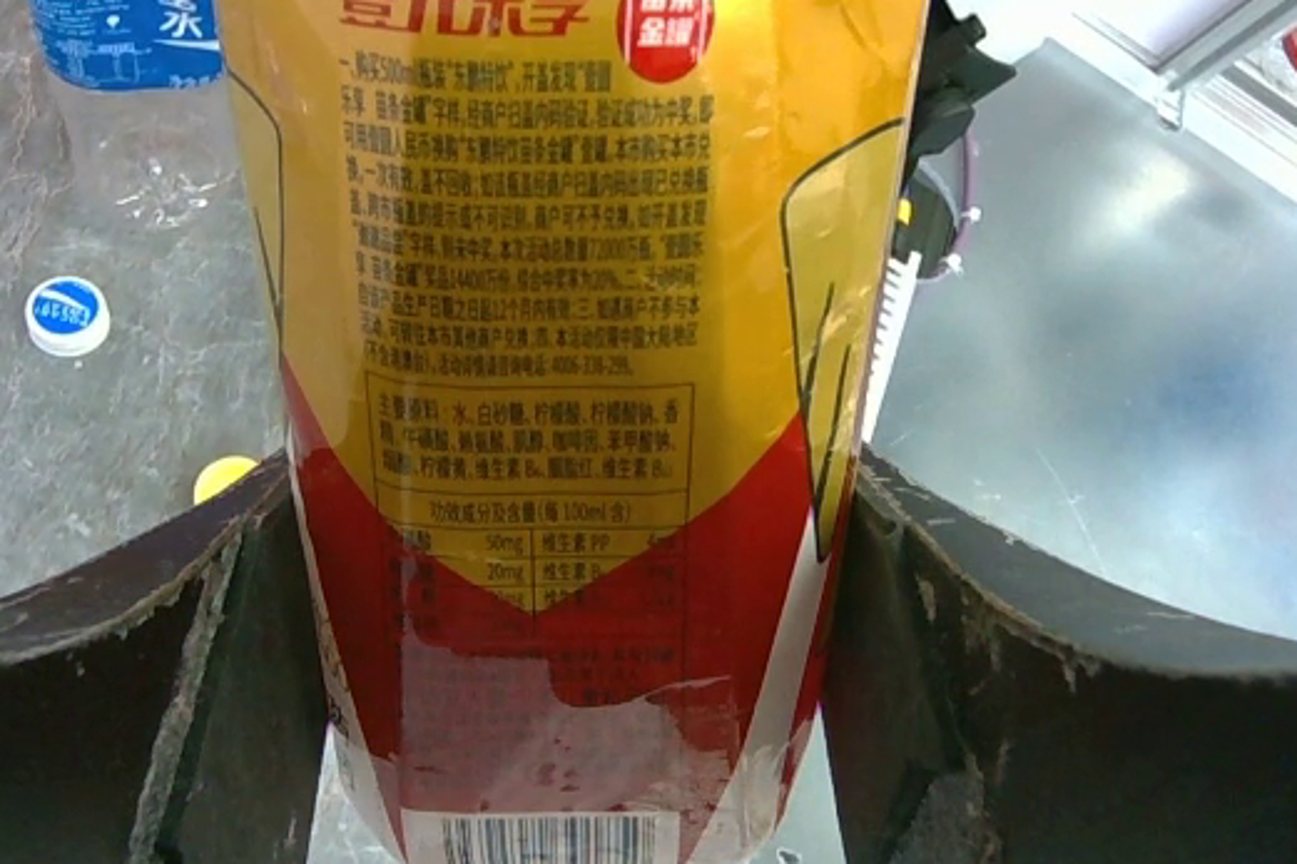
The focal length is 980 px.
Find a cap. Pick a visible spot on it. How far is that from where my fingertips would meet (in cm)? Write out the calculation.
Where the fingertips would meet: pixel (579, 438), depth ≈ 14.9 cm
Cap: pixel (65, 312), depth ≈ 39.4 cm
Ahead = object depth - fingertip depth = 39.4 - 14.9 = 24.5 cm
Right of the fingertips ≈ -21.2 cm
Down from the fingertips ≈ -1.8 cm
Total distance = sqrt(ahead^2 + right^2 + down^2) = sqrt(24.5^2 + (-21.2)^2 + (-1.8)^2) = 32.4 cm
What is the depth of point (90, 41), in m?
0.34
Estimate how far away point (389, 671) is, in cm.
10.1
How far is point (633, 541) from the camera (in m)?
0.09
